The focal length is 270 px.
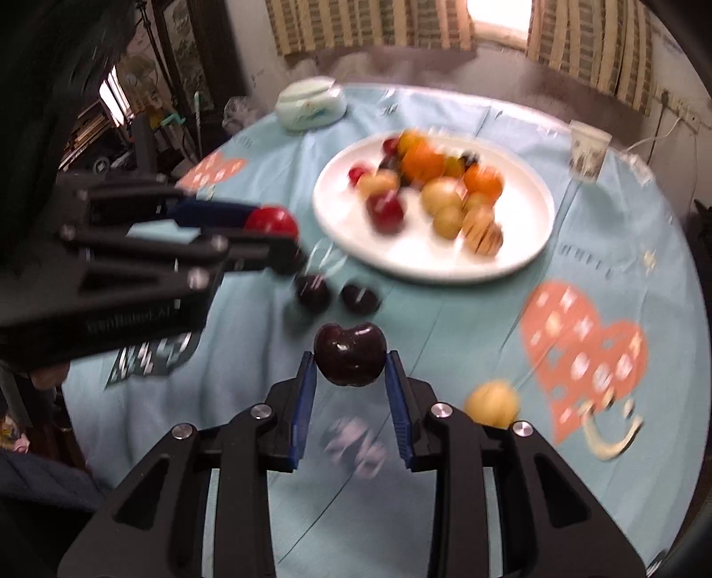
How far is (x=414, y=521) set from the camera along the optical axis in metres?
0.128

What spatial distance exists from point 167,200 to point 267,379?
0.148 meters

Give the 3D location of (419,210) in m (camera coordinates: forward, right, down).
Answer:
(0.271, 0.070, -0.084)

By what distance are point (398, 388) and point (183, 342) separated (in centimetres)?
22.6

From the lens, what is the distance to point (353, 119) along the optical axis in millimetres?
437

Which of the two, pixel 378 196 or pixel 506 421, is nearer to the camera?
pixel 506 421

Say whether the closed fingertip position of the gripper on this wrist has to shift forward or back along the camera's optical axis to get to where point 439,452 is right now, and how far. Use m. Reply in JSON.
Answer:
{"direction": "back", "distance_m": 0.065}

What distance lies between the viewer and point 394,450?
0.160m

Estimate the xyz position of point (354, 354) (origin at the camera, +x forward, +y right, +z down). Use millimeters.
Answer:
(112, 1, 27)

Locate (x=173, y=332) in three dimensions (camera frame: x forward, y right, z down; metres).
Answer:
(0.070, -0.054, 0.013)

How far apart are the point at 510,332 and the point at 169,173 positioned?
2767 millimetres

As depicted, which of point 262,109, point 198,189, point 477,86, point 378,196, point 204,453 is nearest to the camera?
point 204,453

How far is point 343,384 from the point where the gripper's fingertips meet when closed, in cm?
1.5

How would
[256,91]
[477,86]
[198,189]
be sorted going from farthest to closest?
[256,91]
[477,86]
[198,189]

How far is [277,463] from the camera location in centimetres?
6.4

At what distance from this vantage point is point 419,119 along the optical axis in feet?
1.346

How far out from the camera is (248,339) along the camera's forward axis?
22.1 centimetres

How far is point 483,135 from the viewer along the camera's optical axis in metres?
0.362

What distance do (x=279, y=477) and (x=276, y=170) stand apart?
382 millimetres

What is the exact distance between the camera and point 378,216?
0.775 ft

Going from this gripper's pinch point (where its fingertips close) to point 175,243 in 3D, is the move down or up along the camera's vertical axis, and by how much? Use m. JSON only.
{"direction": "up", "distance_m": 0.052}

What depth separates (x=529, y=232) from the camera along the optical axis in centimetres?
22.1

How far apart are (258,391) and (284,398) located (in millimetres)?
124

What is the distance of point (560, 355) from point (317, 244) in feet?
0.805

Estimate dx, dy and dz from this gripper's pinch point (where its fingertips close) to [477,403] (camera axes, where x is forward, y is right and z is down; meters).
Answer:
(0.014, 0.075, 0.032)

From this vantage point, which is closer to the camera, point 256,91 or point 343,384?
point 343,384

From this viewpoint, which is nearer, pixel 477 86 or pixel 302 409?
pixel 302 409
